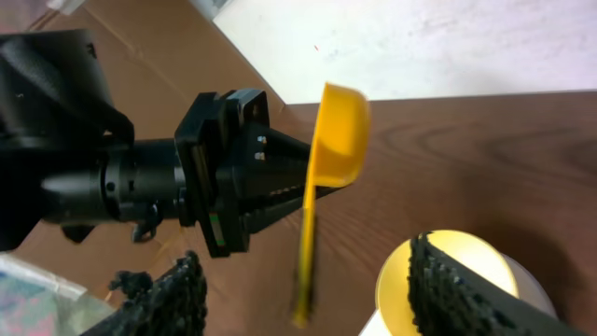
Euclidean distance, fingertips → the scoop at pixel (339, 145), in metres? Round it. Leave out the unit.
0.08

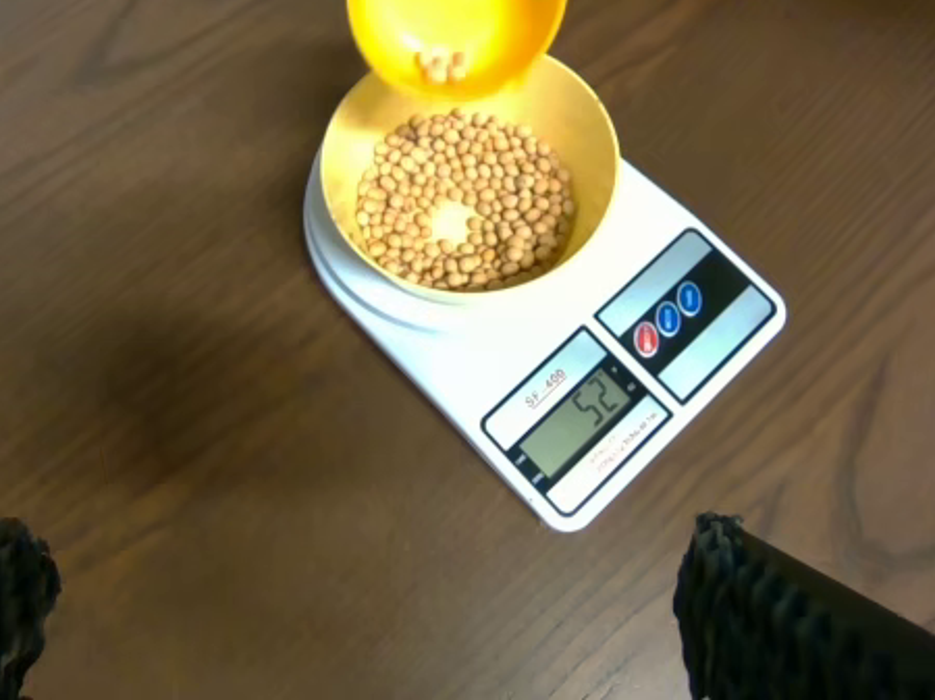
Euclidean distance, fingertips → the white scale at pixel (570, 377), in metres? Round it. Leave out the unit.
0.23

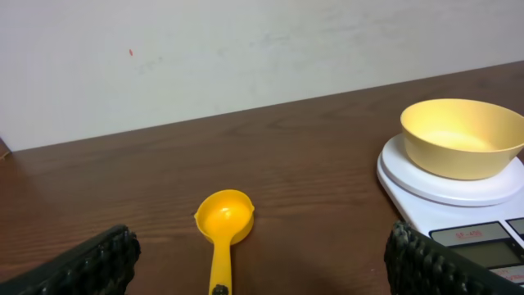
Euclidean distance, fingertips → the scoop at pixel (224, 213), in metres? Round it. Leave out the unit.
0.23

